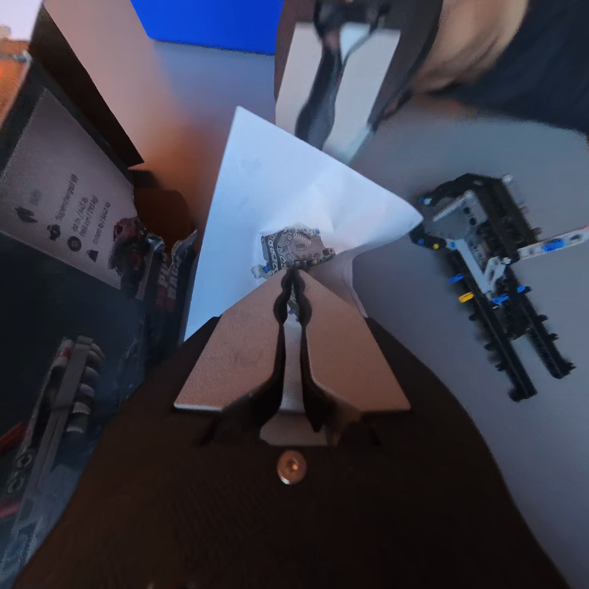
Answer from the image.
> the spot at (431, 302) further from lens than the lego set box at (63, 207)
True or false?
True
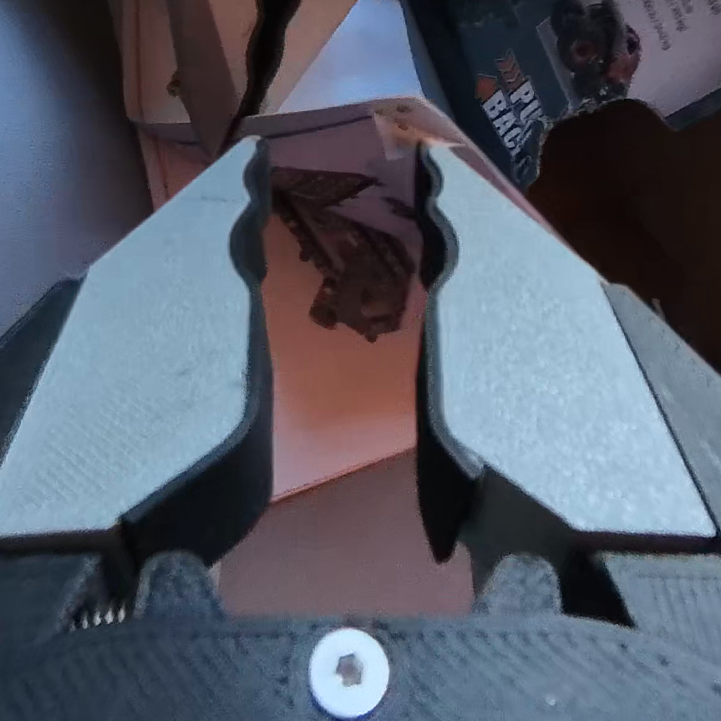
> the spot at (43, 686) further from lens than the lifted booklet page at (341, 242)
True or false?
False
